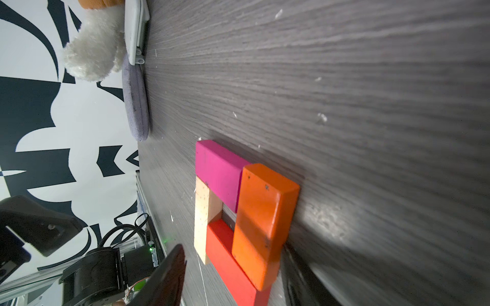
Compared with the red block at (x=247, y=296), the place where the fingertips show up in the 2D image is higher.
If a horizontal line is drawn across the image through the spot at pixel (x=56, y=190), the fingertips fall below it.
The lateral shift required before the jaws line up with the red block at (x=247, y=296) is 0.7 cm right.
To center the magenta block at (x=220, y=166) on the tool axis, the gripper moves 1.2 cm left and 3.0 cm up.
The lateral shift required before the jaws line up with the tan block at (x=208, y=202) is 2.3 cm left.
